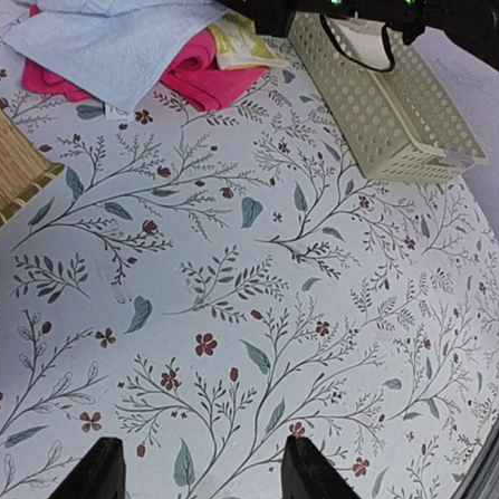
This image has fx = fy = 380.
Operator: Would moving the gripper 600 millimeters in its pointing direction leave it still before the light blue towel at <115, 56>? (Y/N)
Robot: N
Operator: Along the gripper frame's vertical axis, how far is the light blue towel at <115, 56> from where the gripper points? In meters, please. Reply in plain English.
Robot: The TCP, moving up or down in the gripper's frame to center on the light blue towel at <115, 56>, needs to go 0.122 meters up.
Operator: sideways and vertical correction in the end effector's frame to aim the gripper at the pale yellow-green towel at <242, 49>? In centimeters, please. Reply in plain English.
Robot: To line the gripper up with the pale yellow-green towel at <242, 49> in its own frame, it should move 3.8 centimeters to the right and 13.4 centimeters up.
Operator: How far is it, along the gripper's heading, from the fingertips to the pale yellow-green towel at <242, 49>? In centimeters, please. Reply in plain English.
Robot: Moving straight along its axis, the tool tip reaches the level of the pale yellow-green towel at <242, 49> after 33.5 centimeters.
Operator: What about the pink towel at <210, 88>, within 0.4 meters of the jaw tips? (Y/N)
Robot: Y
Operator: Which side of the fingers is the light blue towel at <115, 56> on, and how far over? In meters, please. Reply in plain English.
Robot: The arm's lateral step to align the jaws with the light blue towel at <115, 56> is 0.074 meters to the left.
